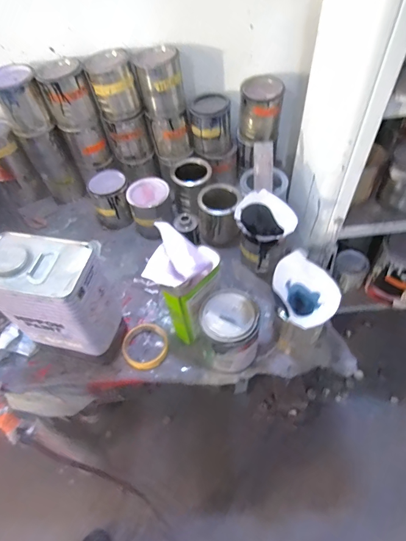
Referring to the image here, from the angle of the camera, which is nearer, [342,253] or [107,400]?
[342,253]

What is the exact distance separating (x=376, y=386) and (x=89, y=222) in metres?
1.253

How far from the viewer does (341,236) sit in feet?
2.498

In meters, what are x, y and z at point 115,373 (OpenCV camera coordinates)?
(-0.167, 0.197, 0.647)

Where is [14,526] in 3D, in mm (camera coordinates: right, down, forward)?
(-662, 901, 1196)

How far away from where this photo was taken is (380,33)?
457 millimetres

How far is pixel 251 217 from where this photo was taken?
744mm

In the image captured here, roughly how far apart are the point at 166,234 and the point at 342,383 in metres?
1.174

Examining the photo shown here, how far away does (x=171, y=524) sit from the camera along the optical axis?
1.137 m

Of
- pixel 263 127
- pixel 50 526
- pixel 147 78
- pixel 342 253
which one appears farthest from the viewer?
pixel 50 526

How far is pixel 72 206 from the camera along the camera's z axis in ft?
3.127

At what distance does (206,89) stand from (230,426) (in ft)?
3.712

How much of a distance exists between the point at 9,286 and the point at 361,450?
1338 millimetres

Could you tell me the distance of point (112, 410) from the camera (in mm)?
1321

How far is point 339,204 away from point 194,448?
1022mm

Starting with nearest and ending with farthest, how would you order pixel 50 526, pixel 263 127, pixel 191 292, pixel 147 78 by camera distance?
pixel 191 292 → pixel 147 78 → pixel 263 127 → pixel 50 526

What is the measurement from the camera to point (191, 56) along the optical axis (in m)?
0.799

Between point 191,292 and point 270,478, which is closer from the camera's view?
point 191,292

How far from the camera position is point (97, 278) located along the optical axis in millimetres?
545

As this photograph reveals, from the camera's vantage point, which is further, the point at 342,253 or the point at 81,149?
the point at 342,253

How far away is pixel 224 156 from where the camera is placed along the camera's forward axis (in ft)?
2.885

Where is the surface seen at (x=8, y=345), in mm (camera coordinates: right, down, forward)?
(-379, 145, 661)

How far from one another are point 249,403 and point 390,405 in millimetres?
529
